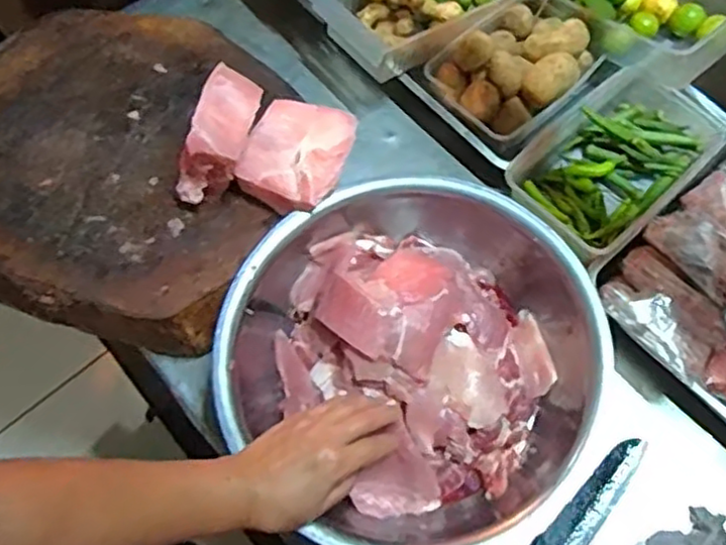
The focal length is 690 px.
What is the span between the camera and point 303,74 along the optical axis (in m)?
0.951

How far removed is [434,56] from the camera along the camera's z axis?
0.866 meters

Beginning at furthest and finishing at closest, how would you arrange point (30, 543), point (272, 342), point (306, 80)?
point (306, 80), point (272, 342), point (30, 543)

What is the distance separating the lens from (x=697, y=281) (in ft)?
2.437

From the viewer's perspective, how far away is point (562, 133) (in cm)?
82.1

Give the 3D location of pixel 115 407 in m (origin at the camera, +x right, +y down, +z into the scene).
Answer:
(-0.480, 0.259, 1.442)

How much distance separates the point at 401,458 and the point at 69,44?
0.613m

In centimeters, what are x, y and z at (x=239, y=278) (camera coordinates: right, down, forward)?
(-12.1, 0.4, 70.6)

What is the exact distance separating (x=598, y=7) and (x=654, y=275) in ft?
1.300

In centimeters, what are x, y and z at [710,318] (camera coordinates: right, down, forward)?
(37.6, 5.0, 72.6)

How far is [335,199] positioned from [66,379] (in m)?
0.919

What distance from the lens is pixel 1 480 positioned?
426mm

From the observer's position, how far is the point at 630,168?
0.849 m

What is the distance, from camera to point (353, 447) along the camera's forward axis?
608 millimetres

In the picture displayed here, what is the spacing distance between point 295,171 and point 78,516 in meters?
0.380

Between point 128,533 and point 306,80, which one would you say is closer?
point 128,533

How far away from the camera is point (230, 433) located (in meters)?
0.649

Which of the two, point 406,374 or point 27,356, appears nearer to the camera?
point 406,374

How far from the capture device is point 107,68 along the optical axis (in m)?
0.835

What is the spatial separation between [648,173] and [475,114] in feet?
0.765

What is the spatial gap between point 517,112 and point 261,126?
1.060 ft

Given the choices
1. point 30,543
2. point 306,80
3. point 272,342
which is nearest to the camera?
point 30,543
